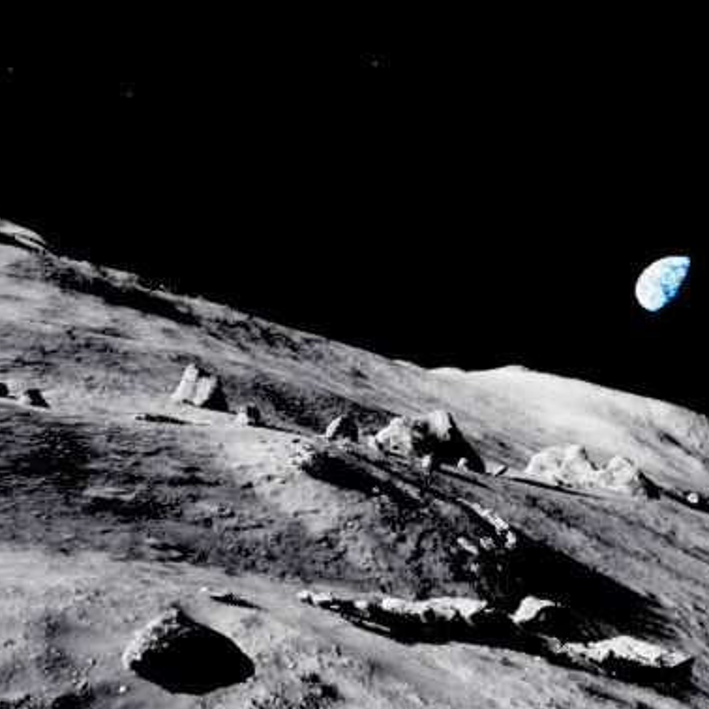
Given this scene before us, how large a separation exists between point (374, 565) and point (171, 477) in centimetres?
821

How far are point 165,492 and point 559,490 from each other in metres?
68.0

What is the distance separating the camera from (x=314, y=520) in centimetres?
2356

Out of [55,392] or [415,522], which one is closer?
[415,522]

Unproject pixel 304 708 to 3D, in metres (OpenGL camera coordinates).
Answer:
(-0.51, -3.57, -5.75)

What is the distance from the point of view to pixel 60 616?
6444 mm

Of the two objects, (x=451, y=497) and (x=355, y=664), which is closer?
(x=355, y=664)

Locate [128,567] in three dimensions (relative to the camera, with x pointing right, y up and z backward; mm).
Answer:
(-4162, -3947, -10415)

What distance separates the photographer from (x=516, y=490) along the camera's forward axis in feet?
198

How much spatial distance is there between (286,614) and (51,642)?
4.43m

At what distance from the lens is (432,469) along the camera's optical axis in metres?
53.5

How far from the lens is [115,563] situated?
1055 cm

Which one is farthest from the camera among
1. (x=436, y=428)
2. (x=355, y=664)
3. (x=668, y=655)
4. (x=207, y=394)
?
(x=436, y=428)

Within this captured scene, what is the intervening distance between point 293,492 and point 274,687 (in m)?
20.2

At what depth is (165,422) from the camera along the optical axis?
40342 millimetres

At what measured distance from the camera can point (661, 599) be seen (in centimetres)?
3639

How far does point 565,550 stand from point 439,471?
15162mm

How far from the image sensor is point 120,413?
44853mm

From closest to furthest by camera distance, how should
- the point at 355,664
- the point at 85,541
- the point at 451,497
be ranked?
the point at 355,664, the point at 85,541, the point at 451,497

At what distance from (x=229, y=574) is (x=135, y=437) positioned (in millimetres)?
15949

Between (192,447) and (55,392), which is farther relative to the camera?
(55,392)

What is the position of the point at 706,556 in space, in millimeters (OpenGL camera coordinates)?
(32674, -19272, -58258)

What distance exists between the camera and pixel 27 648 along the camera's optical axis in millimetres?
5397
